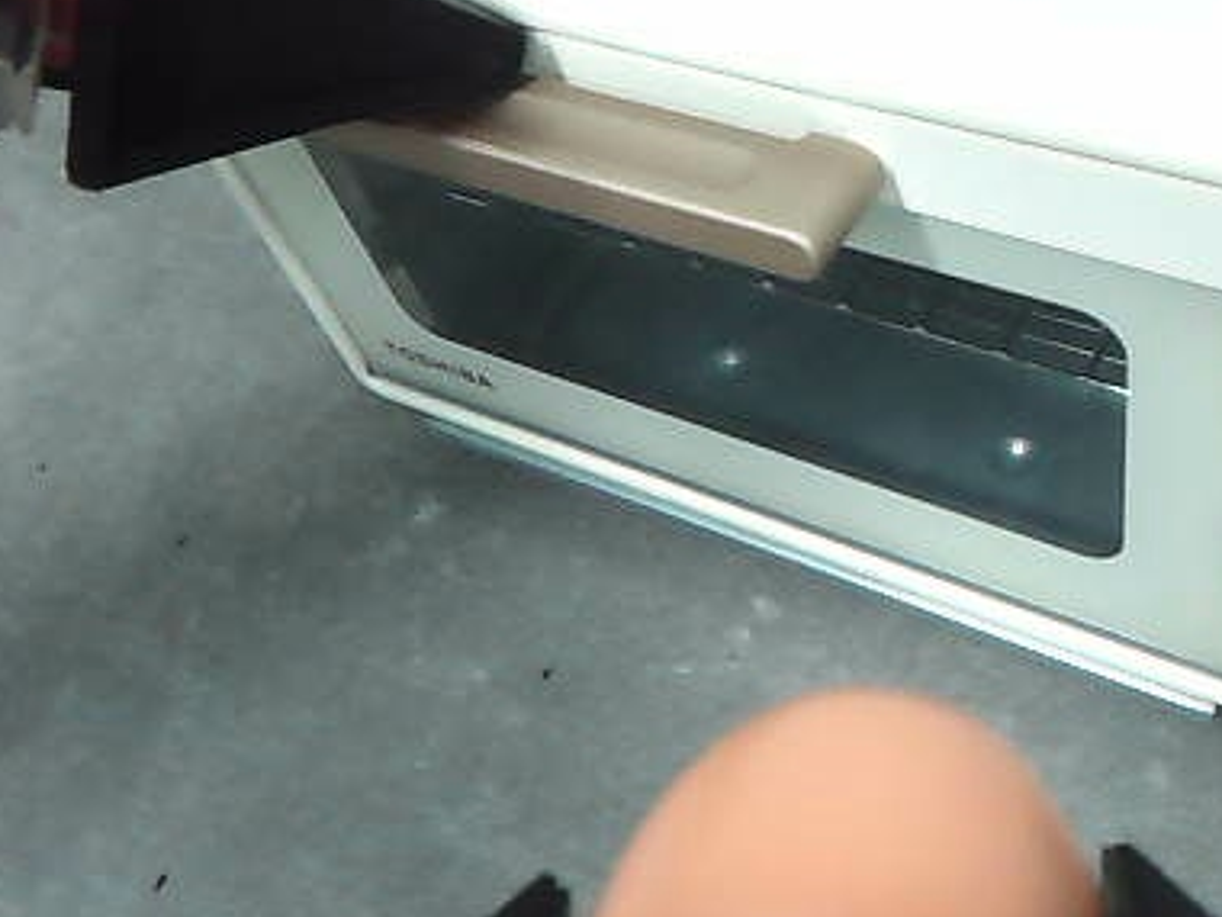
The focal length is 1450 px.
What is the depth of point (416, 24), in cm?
26.7
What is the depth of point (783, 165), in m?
0.262
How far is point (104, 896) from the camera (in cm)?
41.9
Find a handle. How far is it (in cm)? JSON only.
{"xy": [770, 204], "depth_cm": 25.7}
